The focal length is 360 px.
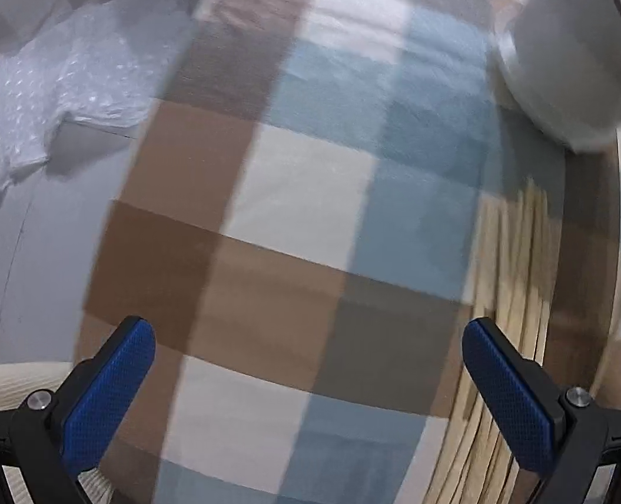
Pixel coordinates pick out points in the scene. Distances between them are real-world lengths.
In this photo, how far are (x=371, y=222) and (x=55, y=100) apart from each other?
0.587 meters

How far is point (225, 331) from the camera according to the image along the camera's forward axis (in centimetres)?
17.1

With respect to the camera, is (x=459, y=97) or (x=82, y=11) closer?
(x=459, y=97)

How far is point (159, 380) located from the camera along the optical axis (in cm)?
16.5

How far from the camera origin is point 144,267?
17.2cm

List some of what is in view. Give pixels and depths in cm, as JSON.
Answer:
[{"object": "chopsticks", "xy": [508, 290], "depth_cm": 17.9}, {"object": "checked tablecloth", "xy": [308, 183], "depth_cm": 18.1}]

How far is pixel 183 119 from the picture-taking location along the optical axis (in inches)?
7.15

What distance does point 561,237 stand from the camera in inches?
7.34

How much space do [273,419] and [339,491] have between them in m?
0.056

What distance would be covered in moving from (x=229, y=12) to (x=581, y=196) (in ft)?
0.860

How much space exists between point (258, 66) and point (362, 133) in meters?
0.072

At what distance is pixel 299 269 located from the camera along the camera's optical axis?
176 millimetres

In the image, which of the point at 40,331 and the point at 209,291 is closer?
the point at 209,291

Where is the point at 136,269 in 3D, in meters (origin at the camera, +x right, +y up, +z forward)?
(-0.089, -0.010, 0.171)

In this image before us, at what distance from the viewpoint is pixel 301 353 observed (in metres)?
0.172

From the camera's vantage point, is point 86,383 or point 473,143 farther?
point 473,143

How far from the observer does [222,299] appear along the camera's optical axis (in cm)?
17.2

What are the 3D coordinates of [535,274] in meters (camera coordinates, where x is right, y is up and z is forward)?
(0.130, -0.015, 0.182)
